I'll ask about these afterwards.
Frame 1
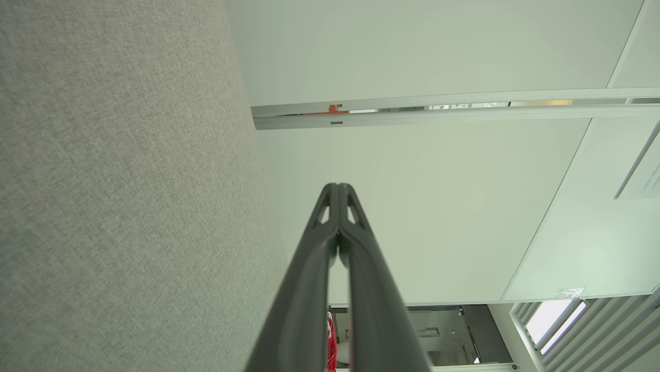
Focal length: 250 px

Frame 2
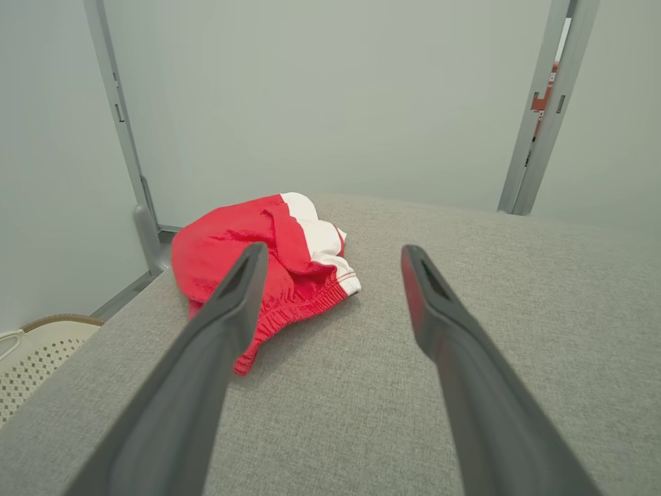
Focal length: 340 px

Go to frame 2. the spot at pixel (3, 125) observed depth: 18 inches
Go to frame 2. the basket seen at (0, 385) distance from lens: 20 inches
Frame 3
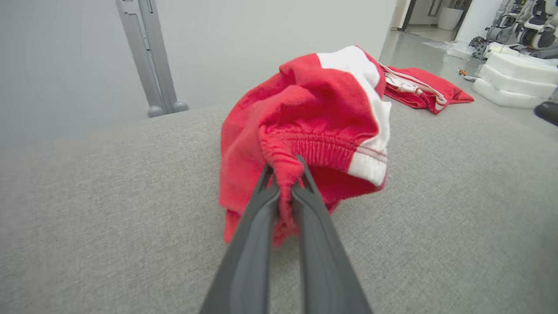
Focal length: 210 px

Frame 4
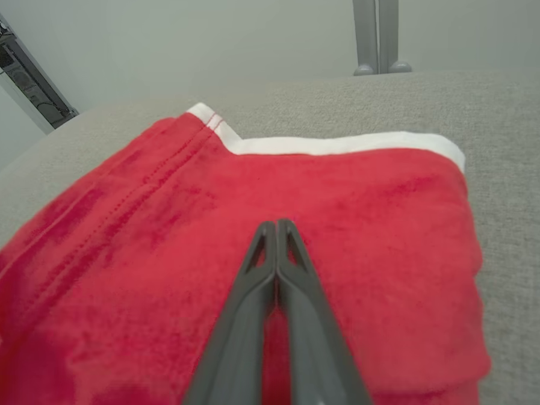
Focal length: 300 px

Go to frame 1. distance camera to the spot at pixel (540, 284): 40 inches
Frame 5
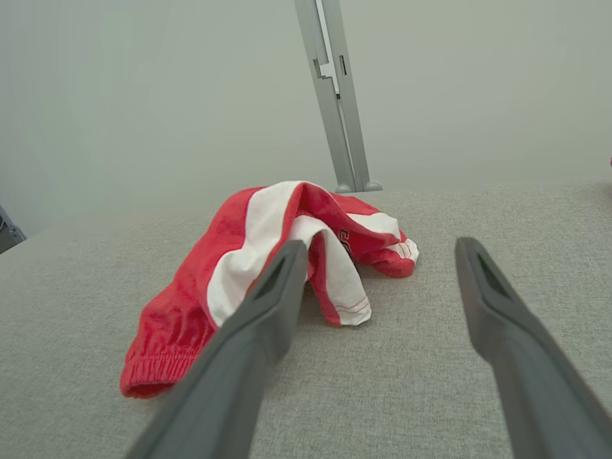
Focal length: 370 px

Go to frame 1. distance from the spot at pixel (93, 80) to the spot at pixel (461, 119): 30 inches
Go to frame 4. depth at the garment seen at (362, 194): 5 inches
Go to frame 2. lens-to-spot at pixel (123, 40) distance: 30 inches
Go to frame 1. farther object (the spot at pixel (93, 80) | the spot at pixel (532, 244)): the spot at pixel (532, 244)
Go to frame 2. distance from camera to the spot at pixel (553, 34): 24 inches
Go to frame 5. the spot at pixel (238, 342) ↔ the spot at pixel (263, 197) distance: 7 inches
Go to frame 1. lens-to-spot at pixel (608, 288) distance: 41 inches
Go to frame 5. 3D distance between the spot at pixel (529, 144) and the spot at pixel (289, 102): 19 inches
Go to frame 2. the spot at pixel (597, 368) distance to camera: 9 inches
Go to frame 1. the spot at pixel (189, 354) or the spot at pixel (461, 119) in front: the spot at pixel (189, 354)
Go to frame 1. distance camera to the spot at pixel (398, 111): 28 inches
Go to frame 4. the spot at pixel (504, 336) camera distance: 4 inches
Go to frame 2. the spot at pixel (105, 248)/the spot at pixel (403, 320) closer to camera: the spot at pixel (403, 320)
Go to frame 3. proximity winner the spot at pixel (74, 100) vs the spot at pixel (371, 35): the spot at pixel (74, 100)
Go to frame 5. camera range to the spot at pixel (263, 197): 10 inches
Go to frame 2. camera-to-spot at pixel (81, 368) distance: 10 inches
